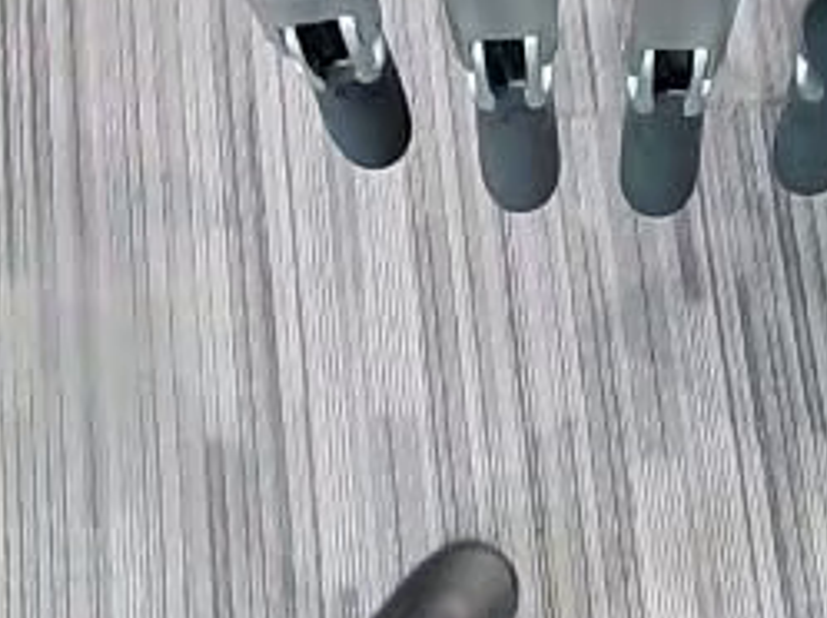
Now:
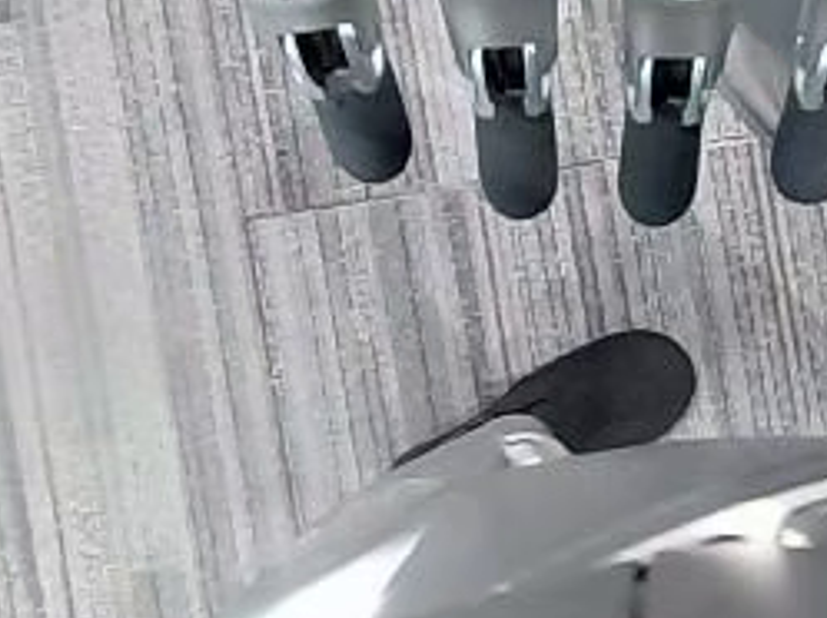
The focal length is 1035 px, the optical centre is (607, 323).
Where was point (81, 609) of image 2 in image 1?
[315, 446]
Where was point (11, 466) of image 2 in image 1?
[264, 310]
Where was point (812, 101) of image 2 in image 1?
on the gripper
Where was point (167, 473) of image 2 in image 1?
[404, 329]
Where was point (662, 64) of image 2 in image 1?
on the gripper
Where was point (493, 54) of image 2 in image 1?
on the gripper
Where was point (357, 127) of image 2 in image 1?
on the gripper
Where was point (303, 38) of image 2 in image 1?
on the gripper
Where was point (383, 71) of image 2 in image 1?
on the gripper
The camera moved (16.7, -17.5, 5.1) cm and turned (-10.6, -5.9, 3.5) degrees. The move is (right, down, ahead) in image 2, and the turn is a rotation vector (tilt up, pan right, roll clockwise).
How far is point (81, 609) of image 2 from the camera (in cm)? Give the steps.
Same point in image 1: (315, 446)
Lens distortion: small
Corrected for the turn = (315, 446) rotated by (10.6, 5.9, -3.5) degrees = (431, 267)
Shift in x = 431 − 81 = 350 px
Pixels from centre = 431 − 607 = -176 px
Depth = (focal length × move right − pixels from centre × move ahead) ÷ shift = (1035 × 16.7 − (-176) × 5.1) ÷ 350 = (17284.5 − (-897.6)) ÷ 350 = 18182.1 ÷ 350 = 51.9 cm
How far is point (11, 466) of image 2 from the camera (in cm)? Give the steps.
Same point in image 1: (264, 310)
Lens distortion: small
Corrected for the turn = (264, 310) rotated by (10.6, 5.9, -3.5) degrees = (368, 137)
Shift in x = 368 − 11 = 357 px
Pixels from centre = 368 − 607 = -239 px
Depth = (focal length × move right − pixels from centre × move ahead) ÷ shift = (1035 × 16.7 − (-239) × 5.1) ÷ 357 = (17284.5 − (-1218.9)) ÷ 357 = 18503.4 ÷ 357 = 51.8 cm
